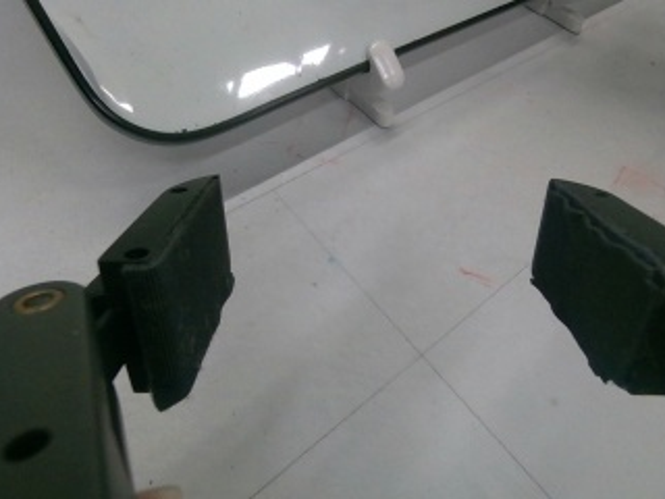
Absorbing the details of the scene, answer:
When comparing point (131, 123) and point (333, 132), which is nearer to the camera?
point (131, 123)

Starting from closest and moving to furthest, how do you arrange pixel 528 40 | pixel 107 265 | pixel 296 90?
pixel 107 265
pixel 296 90
pixel 528 40

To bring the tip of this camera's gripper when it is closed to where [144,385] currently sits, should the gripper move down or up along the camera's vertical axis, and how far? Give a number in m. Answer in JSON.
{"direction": "down", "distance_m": 0.029}

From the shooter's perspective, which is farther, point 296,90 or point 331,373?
point 296,90

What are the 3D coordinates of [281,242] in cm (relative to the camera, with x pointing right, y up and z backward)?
(-2.0, 0.3, -18.1)

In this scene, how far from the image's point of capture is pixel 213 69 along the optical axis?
0.554ft

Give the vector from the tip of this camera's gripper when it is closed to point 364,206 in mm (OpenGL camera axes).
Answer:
(4, 14, -87)

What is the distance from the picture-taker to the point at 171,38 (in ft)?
0.532

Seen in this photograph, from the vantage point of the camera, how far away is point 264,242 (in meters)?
0.180

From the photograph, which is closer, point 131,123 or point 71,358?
point 71,358

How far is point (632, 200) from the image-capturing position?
0.208 meters

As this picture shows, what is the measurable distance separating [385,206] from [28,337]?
0.148m

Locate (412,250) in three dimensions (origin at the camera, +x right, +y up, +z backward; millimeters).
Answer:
(33, 0, -183)

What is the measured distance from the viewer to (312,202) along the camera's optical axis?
193mm

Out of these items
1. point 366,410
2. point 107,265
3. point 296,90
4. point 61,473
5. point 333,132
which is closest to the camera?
point 61,473

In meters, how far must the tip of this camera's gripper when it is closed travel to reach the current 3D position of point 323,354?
0.065

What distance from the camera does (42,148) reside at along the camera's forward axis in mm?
199

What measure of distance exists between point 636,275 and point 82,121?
22.3 centimetres

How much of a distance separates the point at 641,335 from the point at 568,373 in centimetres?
9.5

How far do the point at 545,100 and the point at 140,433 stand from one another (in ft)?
0.817

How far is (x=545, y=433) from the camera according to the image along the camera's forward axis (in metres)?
0.145

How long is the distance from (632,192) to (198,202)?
0.687ft

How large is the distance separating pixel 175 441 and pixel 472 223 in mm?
140

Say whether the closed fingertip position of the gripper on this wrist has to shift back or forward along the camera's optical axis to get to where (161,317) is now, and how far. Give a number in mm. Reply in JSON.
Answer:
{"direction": "back", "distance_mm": 29}

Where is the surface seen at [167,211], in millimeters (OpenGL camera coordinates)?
(-33, 8, -92)

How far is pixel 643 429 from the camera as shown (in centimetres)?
14.8

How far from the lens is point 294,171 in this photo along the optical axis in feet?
0.663
